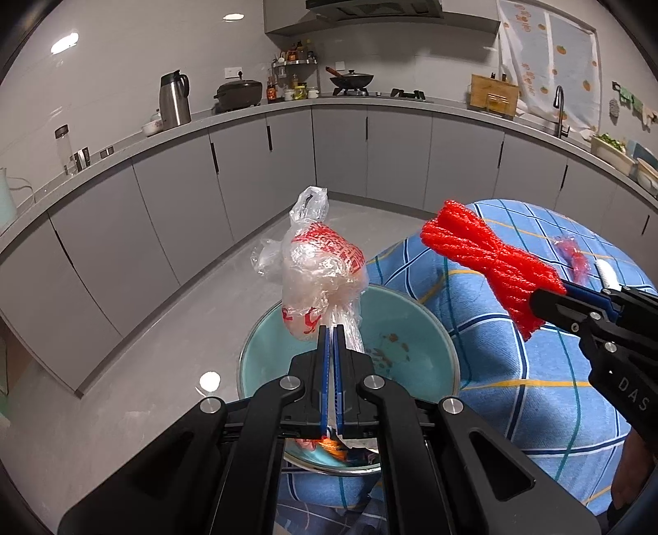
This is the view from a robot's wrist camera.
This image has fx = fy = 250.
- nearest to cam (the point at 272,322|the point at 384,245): The point at 272,322.
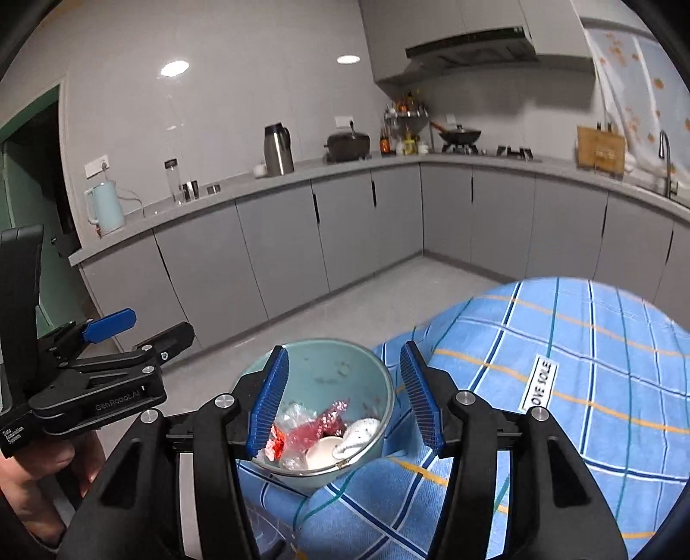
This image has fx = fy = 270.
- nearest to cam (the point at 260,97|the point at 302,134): The point at 260,97.
